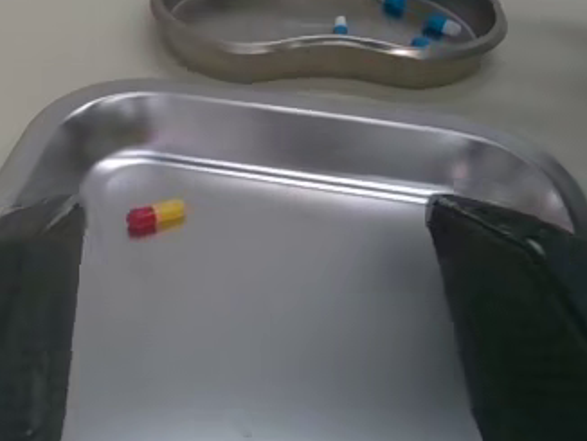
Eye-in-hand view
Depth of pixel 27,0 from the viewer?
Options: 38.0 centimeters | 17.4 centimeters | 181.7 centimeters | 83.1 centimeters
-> 38.0 centimeters
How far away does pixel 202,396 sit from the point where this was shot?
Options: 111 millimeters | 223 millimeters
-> 223 millimeters
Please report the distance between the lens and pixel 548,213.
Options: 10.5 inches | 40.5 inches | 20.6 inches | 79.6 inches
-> 10.5 inches
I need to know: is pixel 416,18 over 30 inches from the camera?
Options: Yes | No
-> No
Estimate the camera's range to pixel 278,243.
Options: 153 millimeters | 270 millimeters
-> 270 millimeters
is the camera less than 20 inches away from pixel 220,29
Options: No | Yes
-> Yes
